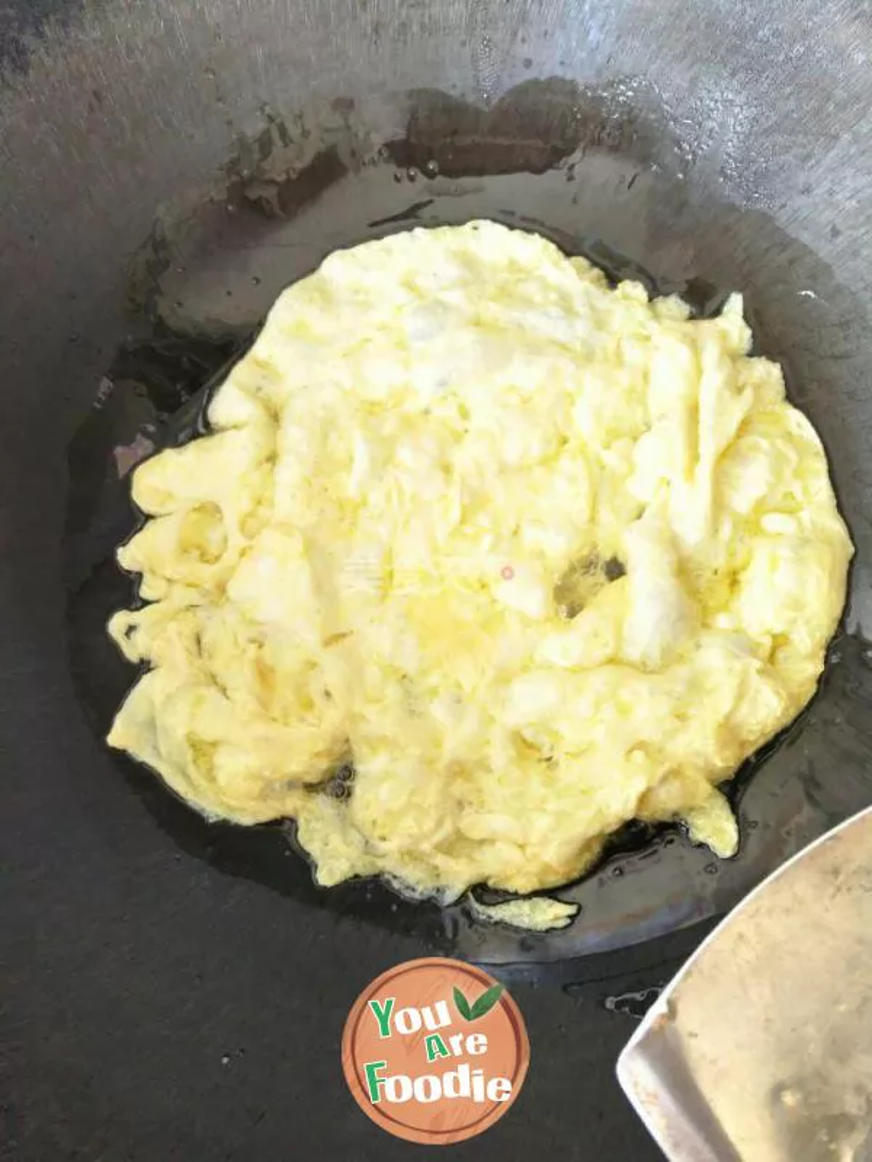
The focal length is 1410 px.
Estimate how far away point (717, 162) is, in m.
0.404
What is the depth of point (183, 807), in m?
0.363
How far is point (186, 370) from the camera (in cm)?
39.7
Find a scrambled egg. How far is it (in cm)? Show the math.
Location: (481, 565)
Opposite edges: (127, 698), (824, 460)
Size in pixels = √((824 - 127)² + (698 - 460)²) = 737 px
Actual size ≈ 19.0 cm
Depth = focal length · actual size / size in pixels = 1410 · 19.0 / 737 = 36.4 cm
